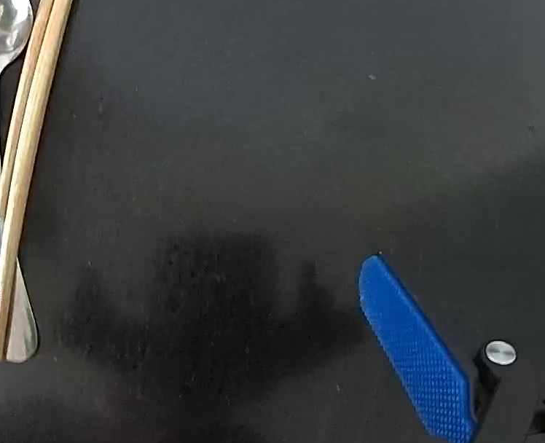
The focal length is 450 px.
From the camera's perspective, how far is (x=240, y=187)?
0.146 metres

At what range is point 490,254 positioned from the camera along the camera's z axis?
0.157m

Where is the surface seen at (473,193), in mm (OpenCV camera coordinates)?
(77, -7, 158)

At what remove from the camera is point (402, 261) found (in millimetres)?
152

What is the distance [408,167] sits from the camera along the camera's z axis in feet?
0.508

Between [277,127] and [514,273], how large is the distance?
110mm

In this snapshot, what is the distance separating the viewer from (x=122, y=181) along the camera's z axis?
140 millimetres

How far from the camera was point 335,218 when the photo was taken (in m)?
0.150

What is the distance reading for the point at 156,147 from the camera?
14.2 cm

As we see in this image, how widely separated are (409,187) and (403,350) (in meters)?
0.071

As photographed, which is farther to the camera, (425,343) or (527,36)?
(527,36)

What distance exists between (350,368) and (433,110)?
97 mm

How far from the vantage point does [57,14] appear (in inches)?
5.45

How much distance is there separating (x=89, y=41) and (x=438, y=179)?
13.8 centimetres

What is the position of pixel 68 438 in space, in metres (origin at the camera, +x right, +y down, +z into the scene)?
(-0.067, 0.083, 0.136)

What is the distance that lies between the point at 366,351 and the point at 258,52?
0.369 feet

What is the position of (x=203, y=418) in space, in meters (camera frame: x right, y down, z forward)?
(-0.020, 0.069, 0.143)

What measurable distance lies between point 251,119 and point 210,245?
0.045 meters

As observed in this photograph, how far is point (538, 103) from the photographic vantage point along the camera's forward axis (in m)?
0.167

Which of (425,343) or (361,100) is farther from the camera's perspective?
(361,100)
